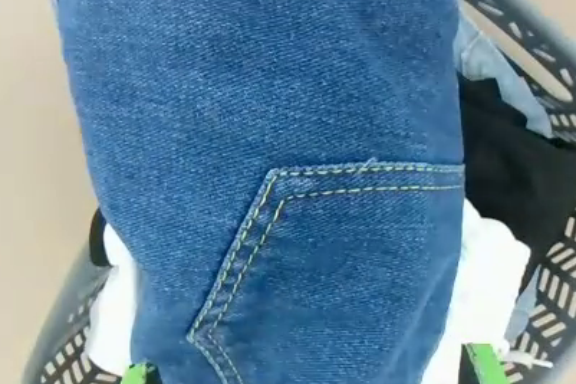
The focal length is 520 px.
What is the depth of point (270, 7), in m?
0.117
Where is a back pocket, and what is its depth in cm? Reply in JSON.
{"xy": [316, 328], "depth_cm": 14.9}
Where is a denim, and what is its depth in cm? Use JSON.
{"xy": [263, 75], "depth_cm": 12.4}
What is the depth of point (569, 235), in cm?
29.3
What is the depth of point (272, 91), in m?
0.126
